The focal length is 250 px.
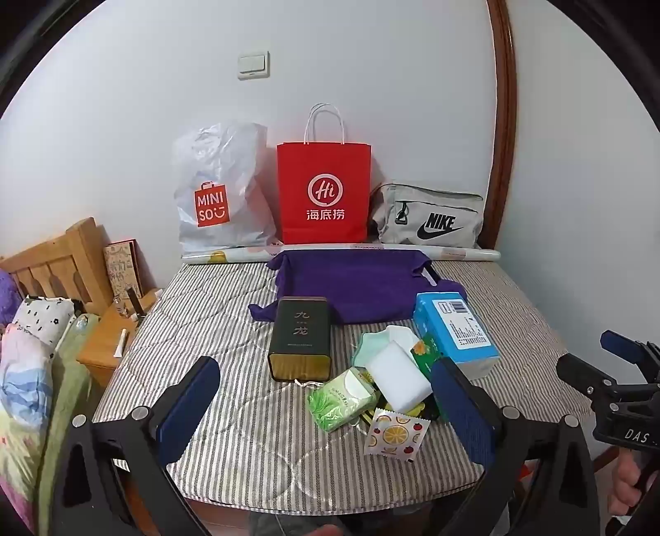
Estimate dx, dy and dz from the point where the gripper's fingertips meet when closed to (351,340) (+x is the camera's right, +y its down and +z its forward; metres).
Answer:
(0.042, 0.054, 0.278)

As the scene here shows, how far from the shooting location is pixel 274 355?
0.30m

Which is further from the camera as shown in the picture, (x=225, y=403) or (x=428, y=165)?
(x=428, y=165)

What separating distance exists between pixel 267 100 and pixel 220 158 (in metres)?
0.23

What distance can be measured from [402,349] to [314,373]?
12.0 cm

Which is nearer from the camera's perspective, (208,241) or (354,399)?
(354,399)

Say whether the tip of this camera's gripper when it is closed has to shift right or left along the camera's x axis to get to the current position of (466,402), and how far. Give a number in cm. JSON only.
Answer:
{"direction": "right", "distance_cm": 5.1}

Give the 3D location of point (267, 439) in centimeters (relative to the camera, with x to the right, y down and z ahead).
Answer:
(-7.1, 18.6, 26.2)

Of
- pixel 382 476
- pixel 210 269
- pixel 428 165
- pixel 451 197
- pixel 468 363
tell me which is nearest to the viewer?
pixel 382 476

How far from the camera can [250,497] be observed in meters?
0.20

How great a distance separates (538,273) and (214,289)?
0.90 metres

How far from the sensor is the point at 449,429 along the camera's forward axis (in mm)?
268

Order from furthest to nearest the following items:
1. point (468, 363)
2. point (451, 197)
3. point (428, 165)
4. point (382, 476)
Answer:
point (428, 165), point (451, 197), point (468, 363), point (382, 476)

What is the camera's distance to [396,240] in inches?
25.50

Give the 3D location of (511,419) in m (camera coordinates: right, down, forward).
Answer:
(0.061, 0.044, 0.058)

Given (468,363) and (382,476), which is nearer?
(382,476)

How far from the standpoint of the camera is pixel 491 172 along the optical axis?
696mm

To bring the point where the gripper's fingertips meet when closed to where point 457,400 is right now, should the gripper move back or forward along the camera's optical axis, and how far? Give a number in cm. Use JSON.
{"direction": "back", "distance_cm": 5.1}

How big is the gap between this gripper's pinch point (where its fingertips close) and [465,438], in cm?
8.2

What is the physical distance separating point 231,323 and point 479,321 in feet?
1.57

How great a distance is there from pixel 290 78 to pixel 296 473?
0.82 meters

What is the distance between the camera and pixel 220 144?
483mm

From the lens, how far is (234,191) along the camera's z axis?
51.8 cm

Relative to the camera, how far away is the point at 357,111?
581 millimetres

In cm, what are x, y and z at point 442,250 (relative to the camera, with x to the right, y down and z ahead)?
(31.2, -9.7, 62.3)

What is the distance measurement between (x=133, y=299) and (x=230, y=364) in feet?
1.79

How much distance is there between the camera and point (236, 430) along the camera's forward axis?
0.878 feet
